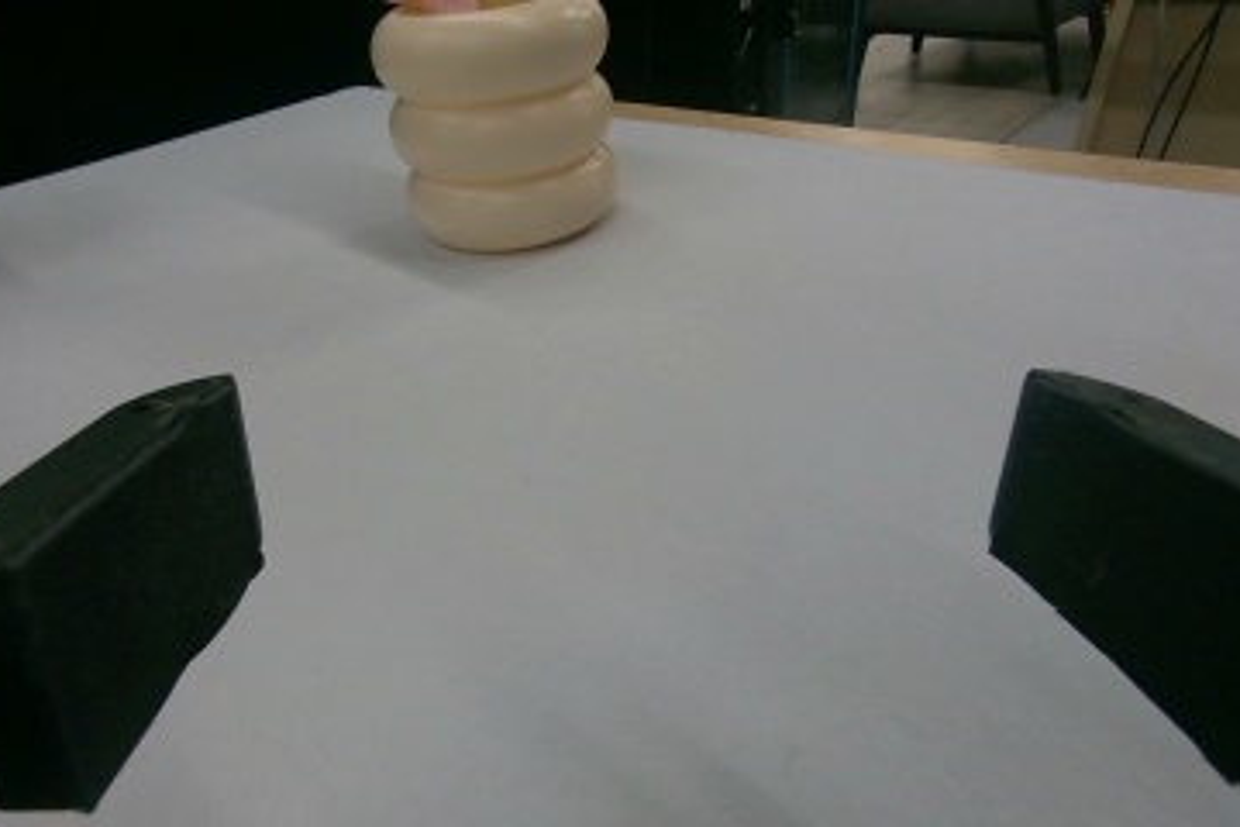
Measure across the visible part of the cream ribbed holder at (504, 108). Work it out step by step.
Real size ≈ 9.4 cm
Edges: (393, 134), (606, 116)
Size in pixels = sqrt((606 - 393)^2 + (134 - 116)^2) = 214 px
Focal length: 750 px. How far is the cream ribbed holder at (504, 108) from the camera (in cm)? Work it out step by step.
Depth = focal length * real size / size in pixels = 750 * 9.4 / 214 = 32.9 cm
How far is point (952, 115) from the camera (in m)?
2.716
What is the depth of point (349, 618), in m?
0.179
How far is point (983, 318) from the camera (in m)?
0.257
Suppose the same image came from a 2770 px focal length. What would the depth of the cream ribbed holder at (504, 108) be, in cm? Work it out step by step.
Depth = focal length * real size / size in pixels = 2770 * 9.4 / 214 = 121.7 cm
